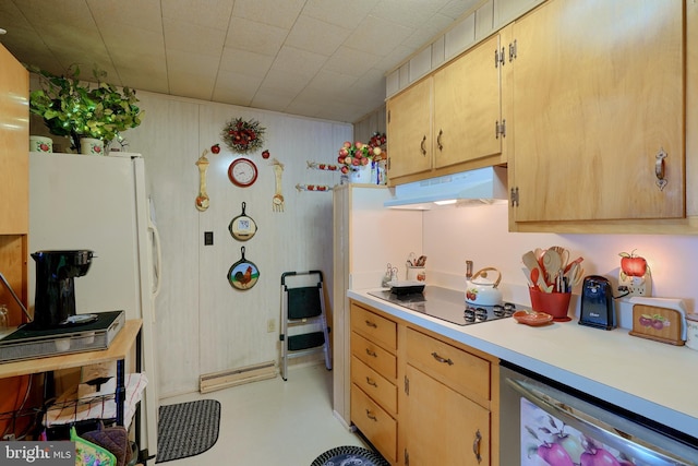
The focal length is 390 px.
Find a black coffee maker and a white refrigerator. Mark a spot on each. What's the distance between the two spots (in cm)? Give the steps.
Black coffee maker: at (57, 285), depth ≈ 149.5 cm
White refrigerator: at (112, 238), depth ≈ 175.3 cm
Difference in the image plane ≈ 18.7 cm
Depth difference = 175.3 − 149.5 = 25.8 cm
Total distance = √(difference in the image plane² + depth difference²) = √(18.7² + 25.8²) = 31.9 cm
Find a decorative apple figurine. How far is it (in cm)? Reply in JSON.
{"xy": [635, 274], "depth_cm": 144.1}
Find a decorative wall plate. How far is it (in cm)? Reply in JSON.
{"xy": [243, 273], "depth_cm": 274.0}
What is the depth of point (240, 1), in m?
1.617
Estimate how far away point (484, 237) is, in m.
2.013
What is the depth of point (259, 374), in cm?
274.8
